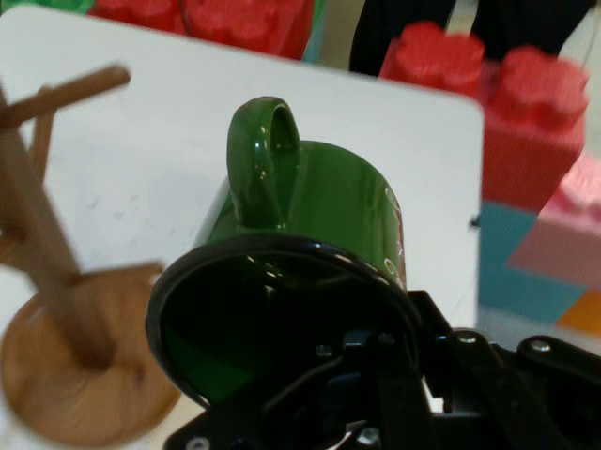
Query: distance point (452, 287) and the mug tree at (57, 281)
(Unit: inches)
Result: The Euclidean distance from point (452, 287) to the mug tree at (57, 281) measures 13.8in.
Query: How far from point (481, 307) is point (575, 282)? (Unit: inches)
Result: The vector from point (575, 282) to point (481, 307) has a length of 7.7in.
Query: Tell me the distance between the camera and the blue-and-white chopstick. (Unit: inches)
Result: The camera can't see the blue-and-white chopstick from here.
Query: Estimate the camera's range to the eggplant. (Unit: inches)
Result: I can't answer that: there isn't an eggplant in the photo.
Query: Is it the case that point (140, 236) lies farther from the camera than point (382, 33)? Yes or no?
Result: No
